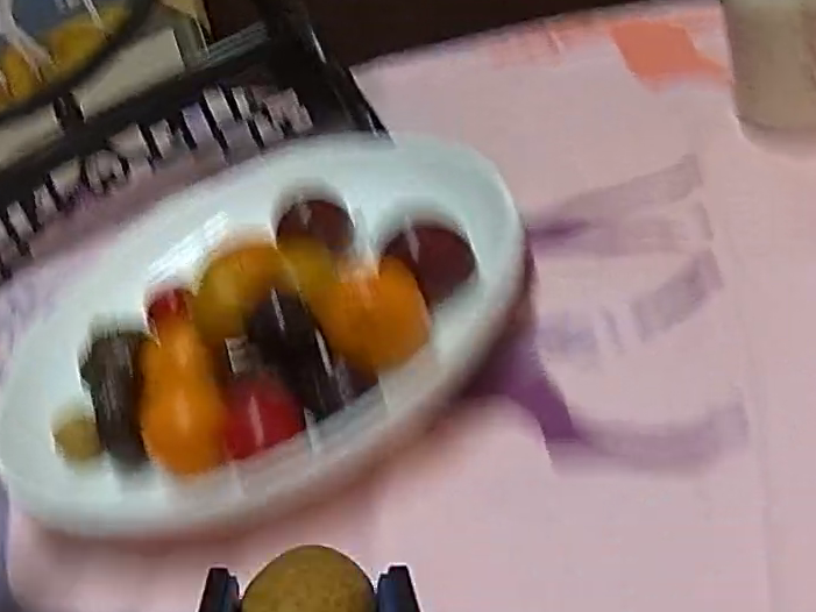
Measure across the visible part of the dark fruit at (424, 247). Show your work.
Actual span ~ 3.2 cm
Endpoints: (404, 227), (462, 286)
Span in the image = sqrt((462 - 404)**2 + (286 - 227)**2) = 83 px
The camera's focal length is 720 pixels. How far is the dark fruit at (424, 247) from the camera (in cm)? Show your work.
Distance = focal length * actual span / span in the image = 720 * 3.2 / 83 = 27.8 cm
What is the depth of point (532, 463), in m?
0.224
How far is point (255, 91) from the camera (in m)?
0.470
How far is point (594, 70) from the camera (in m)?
0.416
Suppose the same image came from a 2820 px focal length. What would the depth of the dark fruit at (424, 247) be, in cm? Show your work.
Distance = focal length * actual span / span in the image = 2820 * 3.2 / 83 = 108.7 cm
